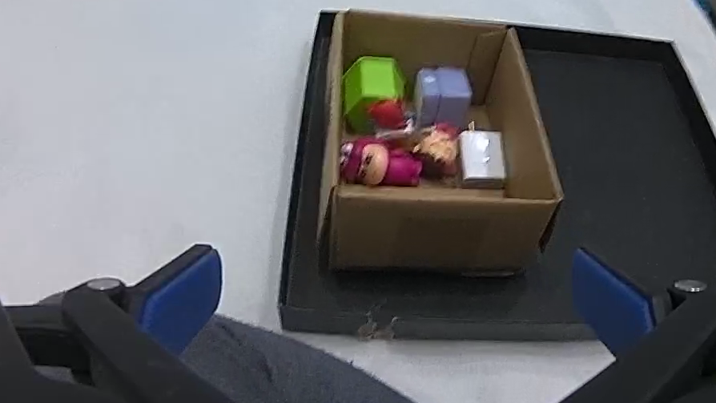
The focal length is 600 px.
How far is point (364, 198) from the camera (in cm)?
35.4
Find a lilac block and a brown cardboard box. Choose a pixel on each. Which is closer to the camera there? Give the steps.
Lilac block: pixel (443, 94), depth ≈ 49.1 cm
Brown cardboard box: pixel (445, 225), depth ≈ 37.6 cm
Comparison: 37.6 < 49.1
Answer: brown cardboard box
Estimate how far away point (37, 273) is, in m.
0.385
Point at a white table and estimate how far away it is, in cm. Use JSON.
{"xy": [45, 73], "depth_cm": 53.0}
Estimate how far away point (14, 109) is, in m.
0.493
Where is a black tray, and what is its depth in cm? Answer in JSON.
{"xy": [637, 153], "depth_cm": 54.3}
